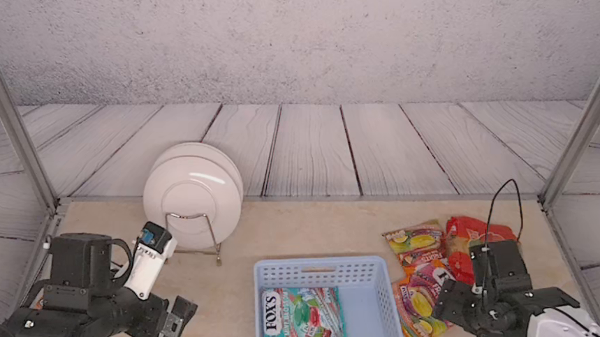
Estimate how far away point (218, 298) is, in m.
1.064
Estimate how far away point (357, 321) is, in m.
1.015
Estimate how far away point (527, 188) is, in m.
1.264
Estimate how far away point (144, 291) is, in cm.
66.3
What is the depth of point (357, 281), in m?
1.062
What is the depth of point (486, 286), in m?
0.728
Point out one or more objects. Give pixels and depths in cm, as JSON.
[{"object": "teal Fox's mint bag", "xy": [303, 315], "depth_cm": 100.3}, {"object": "wire plate stand", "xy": [217, 250], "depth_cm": 110.6}, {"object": "white plate", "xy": [194, 190], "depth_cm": 102.9}]
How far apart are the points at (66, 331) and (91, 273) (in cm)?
8.4
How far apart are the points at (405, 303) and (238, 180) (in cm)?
41.3
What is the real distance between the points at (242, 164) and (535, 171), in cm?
68.0
